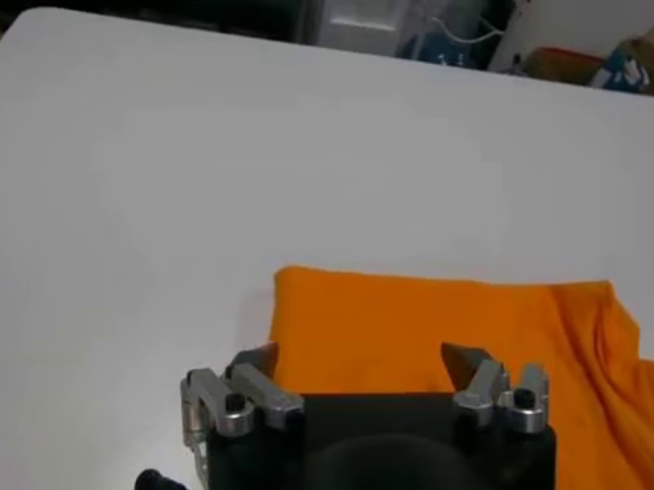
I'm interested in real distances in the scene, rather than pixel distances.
point-to-point distance point (616, 63)–point (133, 91): 2.230 metres
point (616, 63) camera distance: 1.931 metres
Euclidean point (613, 354)–point (450, 321): 0.111 metres
farther target (point (450, 321), point (51, 401)): point (450, 321)
camera depth of point (613, 354): 0.286 metres
